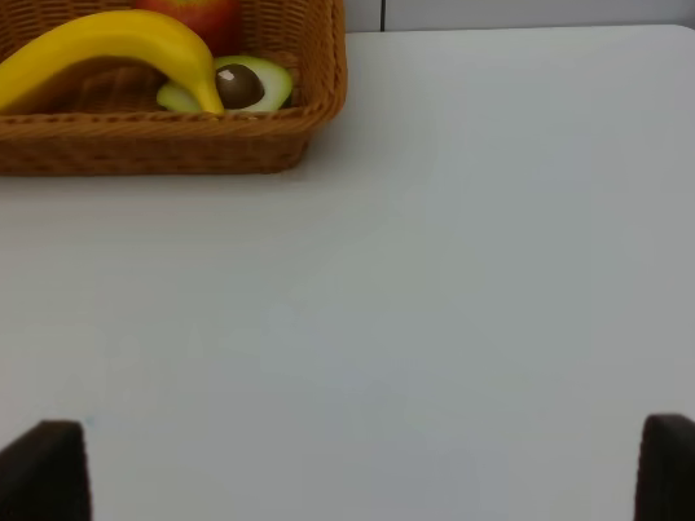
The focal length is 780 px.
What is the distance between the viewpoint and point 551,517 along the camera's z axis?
1.169 feet

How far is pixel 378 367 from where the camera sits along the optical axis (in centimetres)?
41.0

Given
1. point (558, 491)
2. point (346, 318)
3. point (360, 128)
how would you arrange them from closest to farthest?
point (558, 491), point (346, 318), point (360, 128)

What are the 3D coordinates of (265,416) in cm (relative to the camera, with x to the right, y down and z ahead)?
(-4.1, 7.8, 39.0)

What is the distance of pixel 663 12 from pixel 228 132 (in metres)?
0.383

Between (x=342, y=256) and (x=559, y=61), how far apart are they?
26.1 centimetres

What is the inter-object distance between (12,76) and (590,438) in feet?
1.332

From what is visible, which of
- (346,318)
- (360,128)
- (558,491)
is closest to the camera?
(558,491)

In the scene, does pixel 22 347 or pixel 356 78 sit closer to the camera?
pixel 22 347

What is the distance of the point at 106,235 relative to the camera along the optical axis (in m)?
0.472

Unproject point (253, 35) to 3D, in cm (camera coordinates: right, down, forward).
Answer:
(-7.2, -17.3, 59.9)

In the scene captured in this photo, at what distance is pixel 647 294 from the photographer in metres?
0.445

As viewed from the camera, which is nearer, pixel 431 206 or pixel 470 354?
pixel 470 354

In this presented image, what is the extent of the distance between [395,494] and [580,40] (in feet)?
1.348

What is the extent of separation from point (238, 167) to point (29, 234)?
13.3cm

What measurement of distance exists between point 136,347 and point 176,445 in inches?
2.56

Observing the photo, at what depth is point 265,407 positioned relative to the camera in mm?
393

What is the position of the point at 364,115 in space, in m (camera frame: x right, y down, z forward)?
(0.012, -0.103, 0.553)

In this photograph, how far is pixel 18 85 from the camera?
49.9 cm

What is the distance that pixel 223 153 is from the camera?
0.484 meters

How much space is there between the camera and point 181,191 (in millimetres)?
499

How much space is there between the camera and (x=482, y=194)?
1.638 feet

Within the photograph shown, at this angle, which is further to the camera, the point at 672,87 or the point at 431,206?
the point at 672,87
